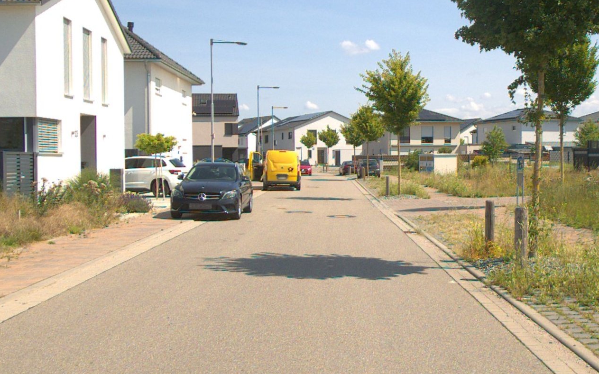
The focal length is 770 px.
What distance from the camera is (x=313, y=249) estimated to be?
533 inches

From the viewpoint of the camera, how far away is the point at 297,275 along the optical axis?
1045cm

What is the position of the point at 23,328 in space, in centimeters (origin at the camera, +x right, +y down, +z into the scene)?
(-252, 123, 725)

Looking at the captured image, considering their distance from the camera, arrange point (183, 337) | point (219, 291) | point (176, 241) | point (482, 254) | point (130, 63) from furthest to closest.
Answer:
point (130, 63) → point (176, 241) → point (482, 254) → point (219, 291) → point (183, 337)

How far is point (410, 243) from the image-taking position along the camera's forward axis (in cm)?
1472

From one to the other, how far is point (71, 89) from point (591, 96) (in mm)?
16398

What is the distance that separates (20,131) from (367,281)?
692 inches

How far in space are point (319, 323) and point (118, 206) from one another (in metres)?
12.7

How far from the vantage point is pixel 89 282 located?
985 cm

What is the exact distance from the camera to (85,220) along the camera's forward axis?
656 inches

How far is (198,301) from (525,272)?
3806mm

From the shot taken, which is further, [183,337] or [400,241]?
[400,241]

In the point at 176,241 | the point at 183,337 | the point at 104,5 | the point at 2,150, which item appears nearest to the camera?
the point at 183,337

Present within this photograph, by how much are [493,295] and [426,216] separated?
12.1m

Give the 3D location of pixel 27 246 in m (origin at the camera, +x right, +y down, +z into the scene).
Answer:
(-4.63, 0.96, 13.47)

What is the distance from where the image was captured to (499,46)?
10.6 meters

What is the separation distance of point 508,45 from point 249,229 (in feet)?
28.1

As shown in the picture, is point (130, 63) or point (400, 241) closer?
point (400, 241)

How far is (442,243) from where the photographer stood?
564 inches

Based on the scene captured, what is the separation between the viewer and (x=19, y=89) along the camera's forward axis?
21680 millimetres

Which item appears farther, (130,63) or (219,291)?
(130,63)

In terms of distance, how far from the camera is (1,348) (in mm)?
6455

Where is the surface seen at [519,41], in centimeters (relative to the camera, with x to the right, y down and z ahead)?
(297, -188, 1014)
